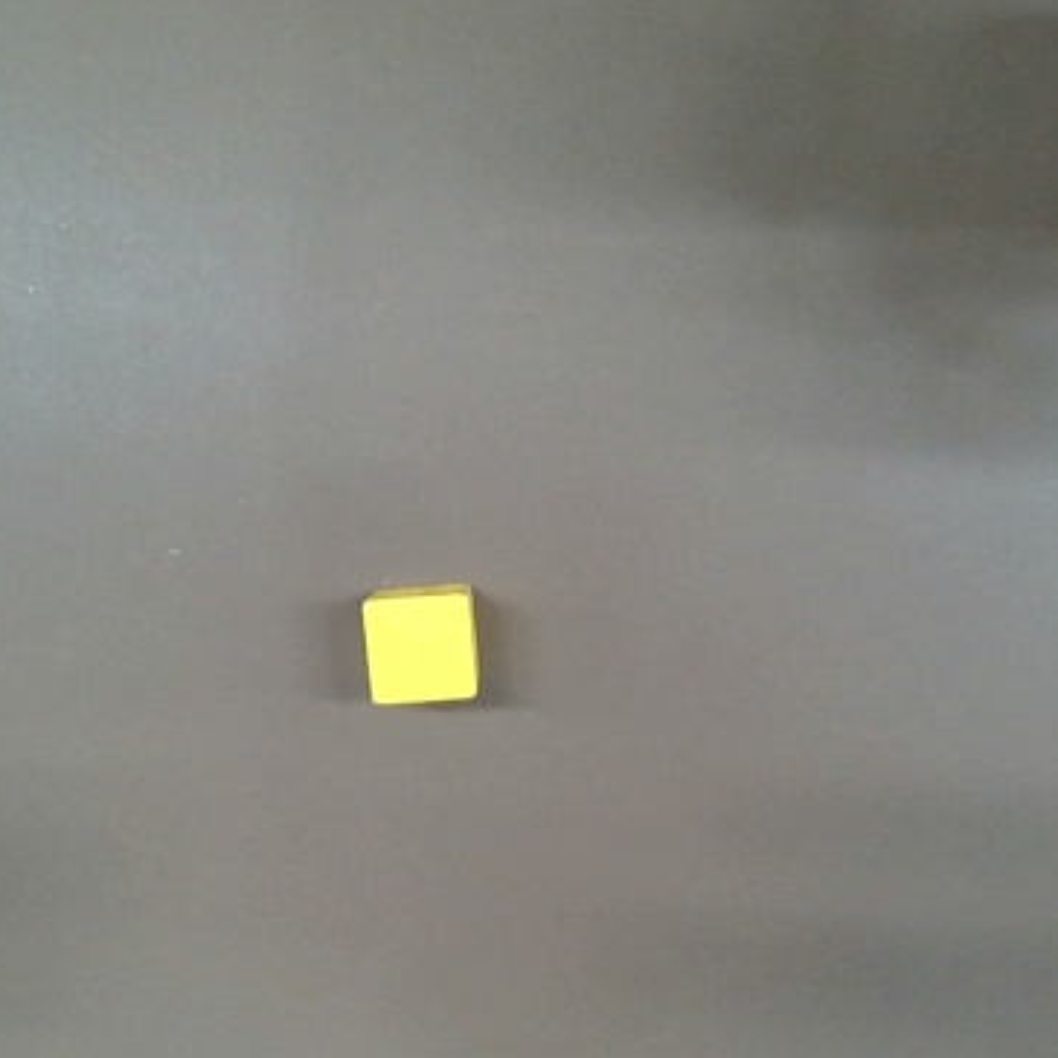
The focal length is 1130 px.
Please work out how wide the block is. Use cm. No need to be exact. ~5 cm.
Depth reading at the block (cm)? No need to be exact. ~53 cm.
